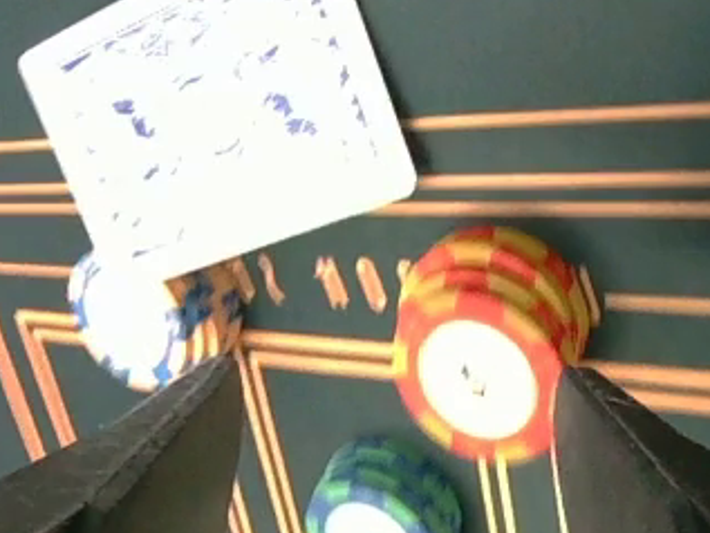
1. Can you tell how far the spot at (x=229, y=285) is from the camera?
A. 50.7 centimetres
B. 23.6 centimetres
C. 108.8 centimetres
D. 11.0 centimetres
B
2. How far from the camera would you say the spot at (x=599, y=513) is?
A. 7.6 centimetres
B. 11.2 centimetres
B
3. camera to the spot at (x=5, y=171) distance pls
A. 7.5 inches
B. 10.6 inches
B
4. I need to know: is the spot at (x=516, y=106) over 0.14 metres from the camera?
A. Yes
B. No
A
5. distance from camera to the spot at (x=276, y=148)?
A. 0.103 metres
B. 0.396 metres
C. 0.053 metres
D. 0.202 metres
D
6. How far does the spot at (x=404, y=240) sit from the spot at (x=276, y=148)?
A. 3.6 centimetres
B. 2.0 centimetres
A
